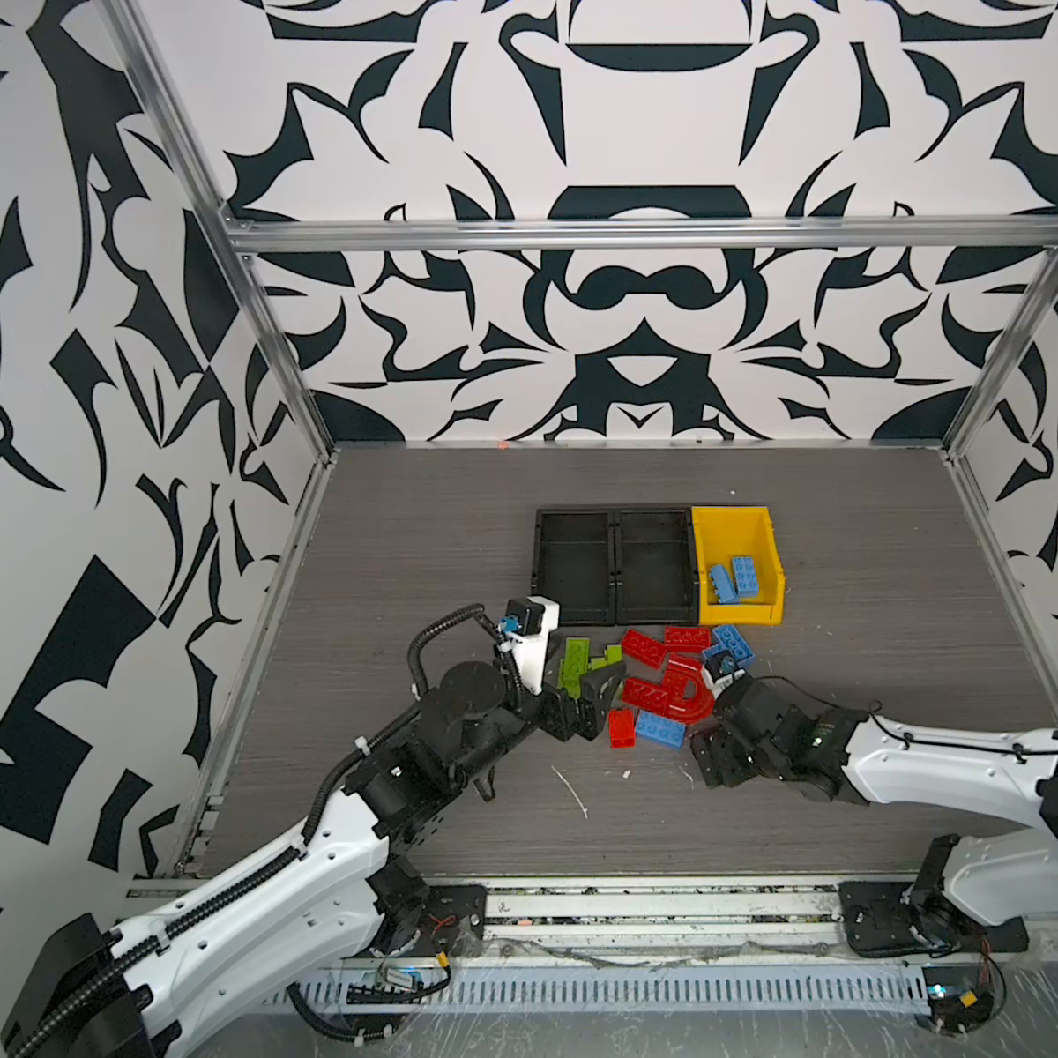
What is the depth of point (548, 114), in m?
0.847
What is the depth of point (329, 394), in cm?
121.1
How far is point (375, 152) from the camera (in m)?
0.880
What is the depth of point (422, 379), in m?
1.140
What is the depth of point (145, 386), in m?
0.811
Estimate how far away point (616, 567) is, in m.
0.975
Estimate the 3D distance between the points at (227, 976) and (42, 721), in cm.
34.7
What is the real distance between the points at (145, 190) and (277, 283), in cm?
22.3
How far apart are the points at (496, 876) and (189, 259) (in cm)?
88.4
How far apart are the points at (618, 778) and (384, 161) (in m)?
0.872
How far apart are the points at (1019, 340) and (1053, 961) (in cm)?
86.8
